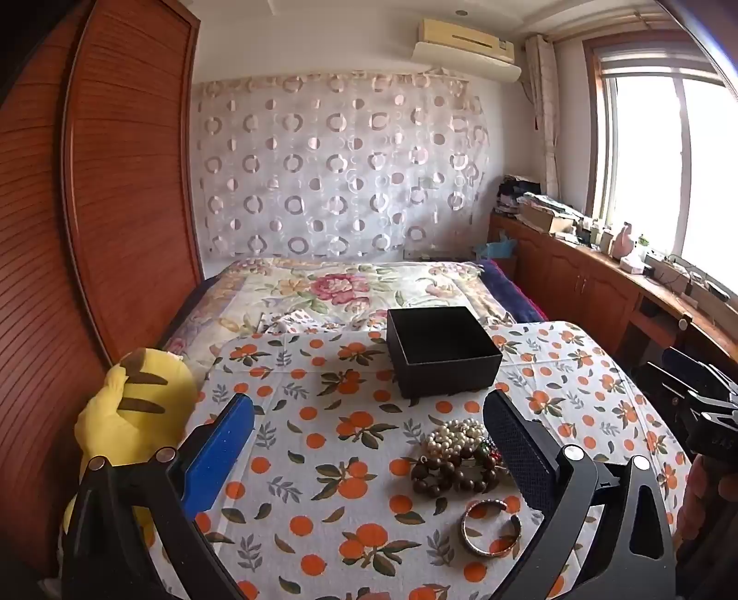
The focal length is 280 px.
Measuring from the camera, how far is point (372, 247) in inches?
87.45

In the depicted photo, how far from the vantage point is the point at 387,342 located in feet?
1.416

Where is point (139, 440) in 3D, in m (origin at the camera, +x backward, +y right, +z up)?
(-0.317, -0.375, -0.207)

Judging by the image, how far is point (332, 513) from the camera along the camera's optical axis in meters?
0.210

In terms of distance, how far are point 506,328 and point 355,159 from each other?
185.1cm

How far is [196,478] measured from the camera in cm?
6.0

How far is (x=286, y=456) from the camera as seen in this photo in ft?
0.857

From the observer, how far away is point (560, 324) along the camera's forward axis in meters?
0.493

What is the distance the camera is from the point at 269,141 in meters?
1.708

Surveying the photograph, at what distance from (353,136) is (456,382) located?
201.1cm

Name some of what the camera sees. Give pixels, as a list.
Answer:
- window (665,162)

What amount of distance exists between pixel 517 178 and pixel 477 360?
2179mm

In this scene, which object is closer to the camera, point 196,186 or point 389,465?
point 389,465

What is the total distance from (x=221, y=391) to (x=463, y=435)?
304 mm

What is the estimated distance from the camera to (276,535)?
18.4cm

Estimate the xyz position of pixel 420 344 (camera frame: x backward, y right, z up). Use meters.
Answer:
(-0.423, 0.078, -0.045)

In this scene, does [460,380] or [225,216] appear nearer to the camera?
[460,380]

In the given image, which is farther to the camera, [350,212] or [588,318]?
[350,212]
